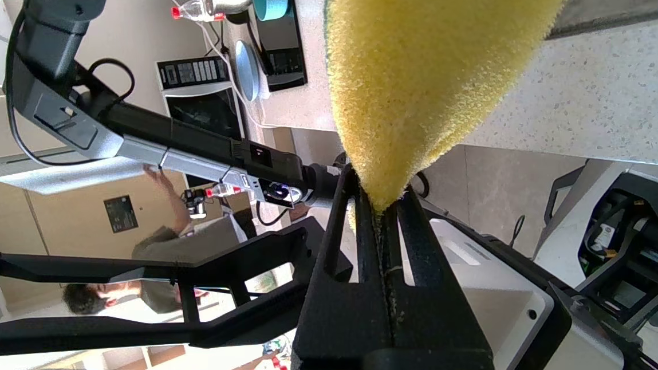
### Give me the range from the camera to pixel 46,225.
Estimated at 325.5 centimeters.

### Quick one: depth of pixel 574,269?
Its depth is about 103.8 centimeters.

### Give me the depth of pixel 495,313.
Roughly 39.5 centimeters from the viewpoint.

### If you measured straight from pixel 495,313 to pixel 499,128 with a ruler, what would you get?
About 20.3 centimeters, straight-line.

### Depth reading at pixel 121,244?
356.1 centimeters, roughly.

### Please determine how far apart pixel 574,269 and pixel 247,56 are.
roughly 121.9 centimeters

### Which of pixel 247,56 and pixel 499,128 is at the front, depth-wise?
Pixel 499,128 is closer.

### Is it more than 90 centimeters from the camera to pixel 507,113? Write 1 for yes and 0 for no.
0

